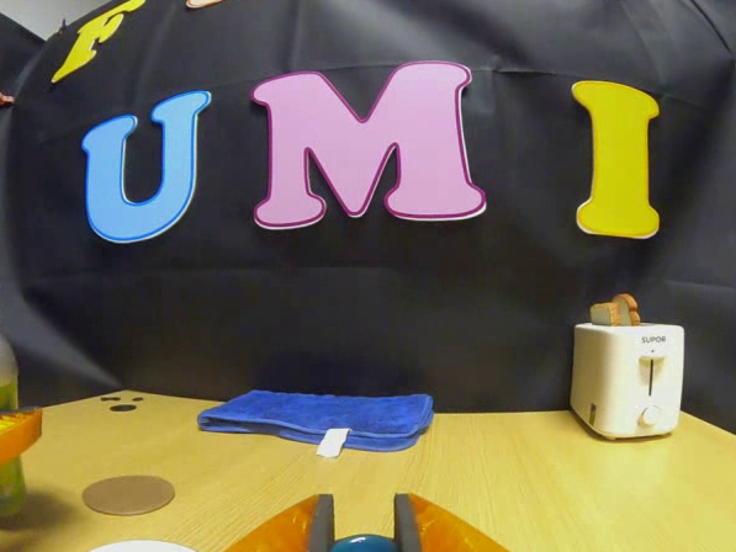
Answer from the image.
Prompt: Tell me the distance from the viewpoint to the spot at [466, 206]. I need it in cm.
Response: 61.4 cm.

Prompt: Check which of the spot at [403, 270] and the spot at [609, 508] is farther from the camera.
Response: The spot at [403, 270].

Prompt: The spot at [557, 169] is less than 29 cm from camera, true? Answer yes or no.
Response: No.

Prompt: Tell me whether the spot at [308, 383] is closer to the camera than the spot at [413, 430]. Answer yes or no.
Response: No.

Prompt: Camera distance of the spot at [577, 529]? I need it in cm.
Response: 22.5 cm.

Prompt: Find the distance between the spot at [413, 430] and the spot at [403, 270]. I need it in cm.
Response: 29.0 cm.

